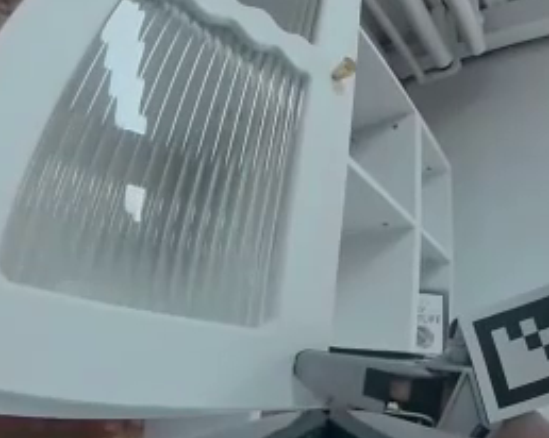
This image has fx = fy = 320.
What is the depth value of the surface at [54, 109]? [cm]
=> Its depth is about 18.0 cm.
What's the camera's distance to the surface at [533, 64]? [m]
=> 1.108 m.
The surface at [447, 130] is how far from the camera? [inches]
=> The camera is 51.3 in from the surface at [447, 130].
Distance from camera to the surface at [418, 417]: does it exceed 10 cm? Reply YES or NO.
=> YES.
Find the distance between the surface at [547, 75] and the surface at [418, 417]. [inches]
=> I'd say 62.8 in.
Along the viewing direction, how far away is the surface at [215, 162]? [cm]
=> 26.0 cm.
